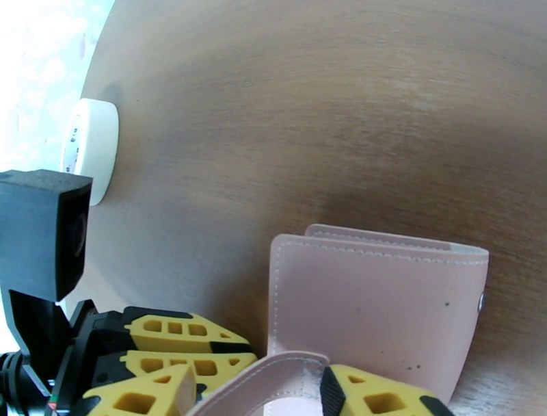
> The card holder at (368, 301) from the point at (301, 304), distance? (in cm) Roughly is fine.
3cm
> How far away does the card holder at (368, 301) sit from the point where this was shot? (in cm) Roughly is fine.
9cm
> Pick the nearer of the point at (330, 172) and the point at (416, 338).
the point at (416, 338)
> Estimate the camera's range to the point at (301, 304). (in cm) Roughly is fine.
11cm
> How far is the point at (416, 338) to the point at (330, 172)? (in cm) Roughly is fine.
7cm
